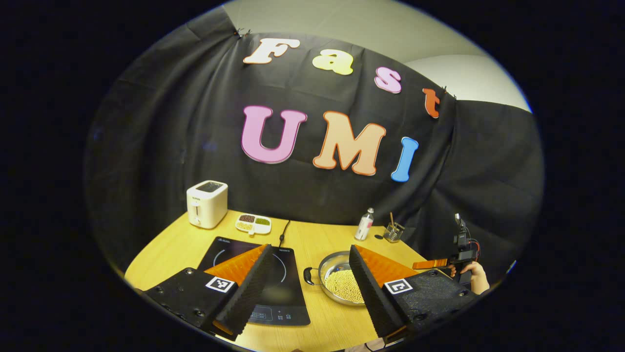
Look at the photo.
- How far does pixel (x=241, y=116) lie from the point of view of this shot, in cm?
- roughly 62.9 cm
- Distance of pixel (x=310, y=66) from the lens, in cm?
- roughly 60.5 cm
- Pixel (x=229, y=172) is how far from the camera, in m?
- roughly 0.691 m
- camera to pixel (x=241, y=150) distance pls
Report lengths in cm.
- roughly 67.1 cm
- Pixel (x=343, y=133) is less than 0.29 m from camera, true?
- no
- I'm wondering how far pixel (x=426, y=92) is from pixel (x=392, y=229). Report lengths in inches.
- roughly 40.7 in
